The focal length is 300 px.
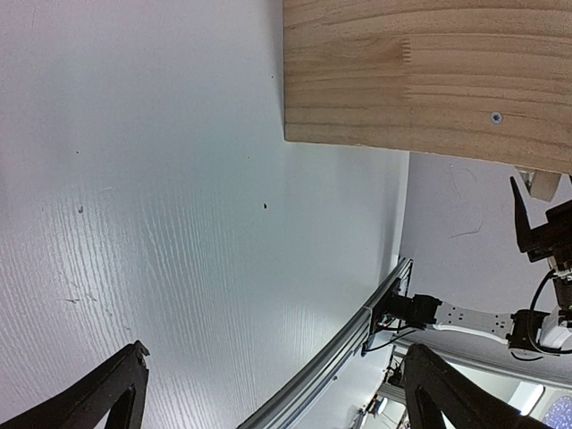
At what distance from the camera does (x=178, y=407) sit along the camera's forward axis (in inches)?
9.88

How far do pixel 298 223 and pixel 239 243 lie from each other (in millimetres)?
99

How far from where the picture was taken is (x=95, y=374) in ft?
0.22

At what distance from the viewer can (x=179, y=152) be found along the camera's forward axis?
0.22 metres

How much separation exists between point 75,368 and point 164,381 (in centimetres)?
9.1

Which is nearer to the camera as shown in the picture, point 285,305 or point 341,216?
point 285,305

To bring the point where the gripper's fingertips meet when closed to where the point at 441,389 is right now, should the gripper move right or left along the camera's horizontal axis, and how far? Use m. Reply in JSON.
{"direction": "right", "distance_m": 0.046}

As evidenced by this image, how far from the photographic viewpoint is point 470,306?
78.0 cm

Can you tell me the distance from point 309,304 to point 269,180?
21.4cm

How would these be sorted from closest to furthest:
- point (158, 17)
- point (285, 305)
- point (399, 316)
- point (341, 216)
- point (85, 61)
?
point (85, 61)
point (158, 17)
point (285, 305)
point (341, 216)
point (399, 316)

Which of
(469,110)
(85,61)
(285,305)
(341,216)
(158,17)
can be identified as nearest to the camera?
(85,61)

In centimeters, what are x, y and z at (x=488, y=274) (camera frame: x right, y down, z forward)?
(61.5, 19.3, 73.0)

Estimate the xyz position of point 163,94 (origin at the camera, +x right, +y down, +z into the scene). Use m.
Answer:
(-0.083, -0.082, 0.198)

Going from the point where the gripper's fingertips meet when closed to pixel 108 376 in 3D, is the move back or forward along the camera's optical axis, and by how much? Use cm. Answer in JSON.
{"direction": "back", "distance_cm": 2.5}

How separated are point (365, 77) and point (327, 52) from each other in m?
0.05

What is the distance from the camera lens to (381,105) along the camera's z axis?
0.25 m

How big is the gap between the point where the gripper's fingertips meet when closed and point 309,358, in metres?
0.43

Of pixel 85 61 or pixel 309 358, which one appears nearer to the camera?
pixel 85 61

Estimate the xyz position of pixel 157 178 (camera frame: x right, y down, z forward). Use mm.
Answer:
(-87, -22, 209)

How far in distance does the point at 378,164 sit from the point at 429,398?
524mm

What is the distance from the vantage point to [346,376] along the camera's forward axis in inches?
24.84

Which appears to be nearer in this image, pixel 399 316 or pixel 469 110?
pixel 469 110

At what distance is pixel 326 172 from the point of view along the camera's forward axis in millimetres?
402

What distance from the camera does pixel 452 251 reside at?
78.3 cm

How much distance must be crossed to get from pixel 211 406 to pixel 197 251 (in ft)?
0.63

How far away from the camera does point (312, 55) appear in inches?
10.81

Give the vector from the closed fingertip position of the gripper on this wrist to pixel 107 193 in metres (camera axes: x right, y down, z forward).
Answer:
(-0.112, -0.063, 0.086)
